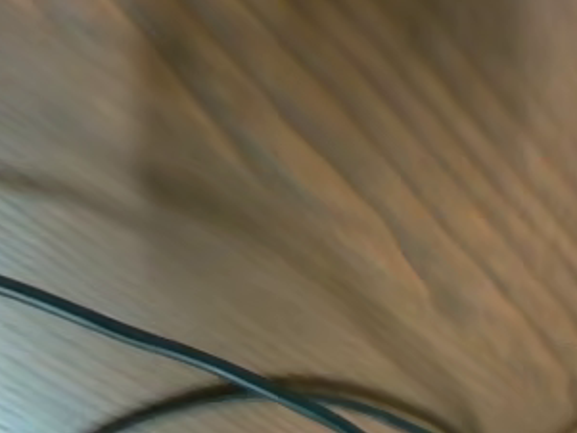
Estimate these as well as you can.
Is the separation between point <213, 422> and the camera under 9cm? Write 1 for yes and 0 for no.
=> 0
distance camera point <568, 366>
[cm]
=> 25.8cm
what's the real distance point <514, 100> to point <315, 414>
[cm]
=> 13.6cm
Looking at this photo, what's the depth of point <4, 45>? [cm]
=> 17.6cm
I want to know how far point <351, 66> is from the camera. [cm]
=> 20.8cm
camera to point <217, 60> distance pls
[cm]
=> 19.5cm
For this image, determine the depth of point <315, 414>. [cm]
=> 22.5cm
